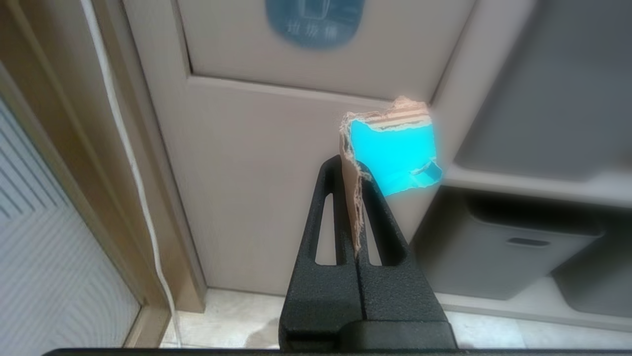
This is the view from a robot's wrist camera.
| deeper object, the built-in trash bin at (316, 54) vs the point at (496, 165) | The point at (496, 165). |
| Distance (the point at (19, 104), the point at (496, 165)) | 59.4 centimetres. |
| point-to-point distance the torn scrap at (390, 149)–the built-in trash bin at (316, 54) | 26.7 centimetres. |
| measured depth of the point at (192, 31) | 35.5 centimetres. |
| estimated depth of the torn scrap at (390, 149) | 13.4 centimetres. |
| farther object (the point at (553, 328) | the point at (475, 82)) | The point at (553, 328). |
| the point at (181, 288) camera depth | 70.1 centimetres. |
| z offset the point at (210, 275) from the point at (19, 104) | 43.4 centimetres. |
